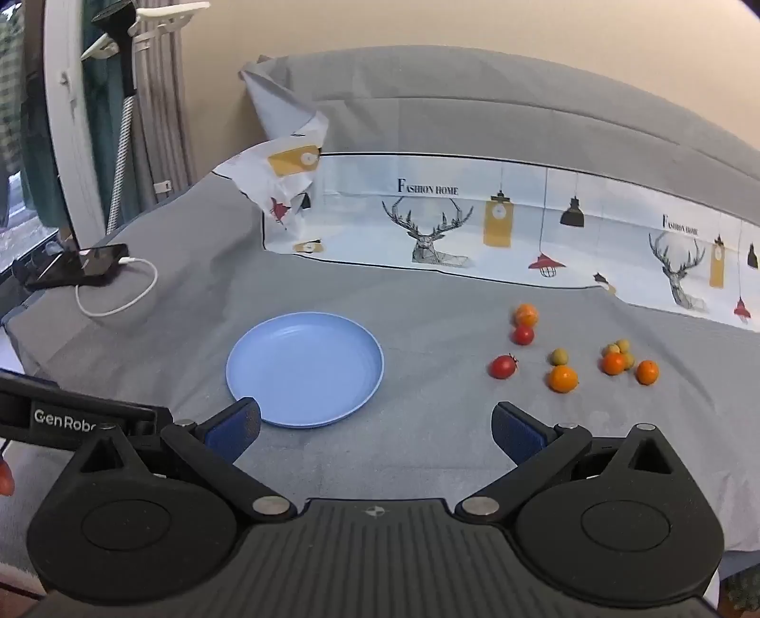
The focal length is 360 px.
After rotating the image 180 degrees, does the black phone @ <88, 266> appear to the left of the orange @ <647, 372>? no
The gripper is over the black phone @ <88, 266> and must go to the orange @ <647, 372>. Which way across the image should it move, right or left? right
